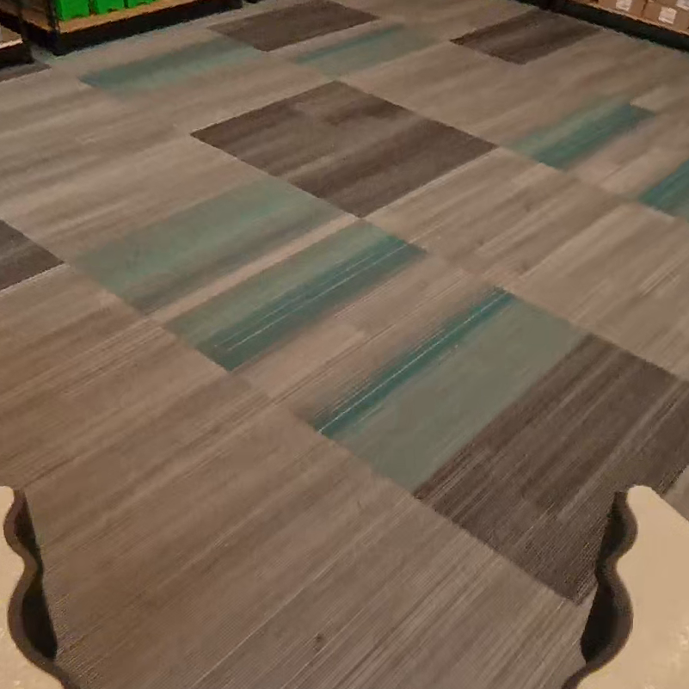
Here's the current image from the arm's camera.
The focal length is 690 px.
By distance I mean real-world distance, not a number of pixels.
Question: What's the spatial distance between the spot at pixel 592,482 and the spot at pixel 524,314?
Answer: 0.70 meters

Question: Out of the spot at pixel 642,326 and the spot at pixel 532,501, which is closer in?
Answer: The spot at pixel 532,501

Question: Which sits closer to the camera, the spot at pixel 592,482 or the spot at pixel 606,219, in this frame?
Answer: The spot at pixel 592,482

Question: Find the distance between the spot at pixel 681,321 and the camera.
Answer: 2.30 meters

Question: What is the distance between the camera and the spot at pixel 524,314?
Answer: 2.26 meters

Question: Give an estimate of the distance between the spot at pixel 681,321 and the spot at pixel 606,219.
Answer: 0.62 meters

Question: Along the viewing direction, how far away is the spot at pixel 407,21?
Answer: 4.50 meters

Question: Distance, the spot at pixel 532,501 to the spot at pixel 642,326?
Answer: 0.88 meters

